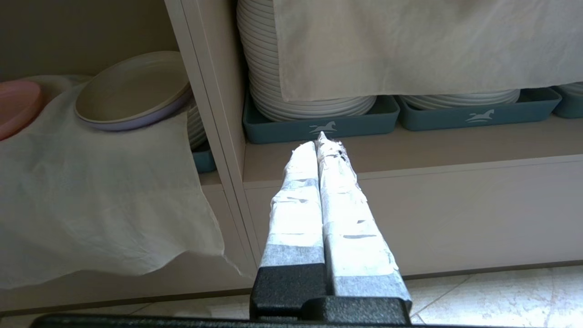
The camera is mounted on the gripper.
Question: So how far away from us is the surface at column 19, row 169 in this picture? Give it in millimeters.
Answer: 412

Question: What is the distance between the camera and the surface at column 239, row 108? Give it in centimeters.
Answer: 45.2

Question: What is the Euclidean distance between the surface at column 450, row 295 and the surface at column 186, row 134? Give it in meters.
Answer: 0.649

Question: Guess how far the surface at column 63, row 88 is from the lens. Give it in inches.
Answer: 20.1

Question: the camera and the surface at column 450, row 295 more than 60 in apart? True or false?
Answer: false

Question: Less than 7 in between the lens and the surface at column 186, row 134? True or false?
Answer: false

